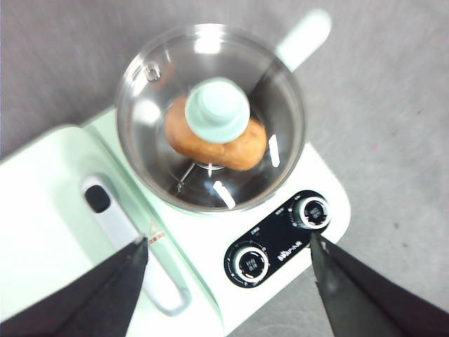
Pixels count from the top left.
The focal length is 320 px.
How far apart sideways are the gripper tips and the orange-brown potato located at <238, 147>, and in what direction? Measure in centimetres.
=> right 0.7
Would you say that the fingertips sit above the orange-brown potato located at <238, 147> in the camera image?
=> no
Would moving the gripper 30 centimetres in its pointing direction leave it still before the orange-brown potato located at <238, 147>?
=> no
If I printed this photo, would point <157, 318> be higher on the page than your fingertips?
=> no
